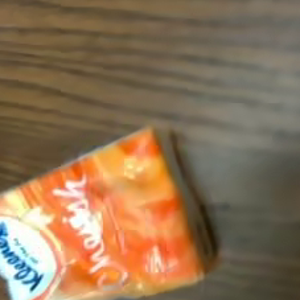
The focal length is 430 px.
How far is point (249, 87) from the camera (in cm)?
15.2
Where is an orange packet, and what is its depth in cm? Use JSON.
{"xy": [96, 241], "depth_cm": 14.4}
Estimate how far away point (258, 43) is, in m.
0.15
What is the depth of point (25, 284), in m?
0.16
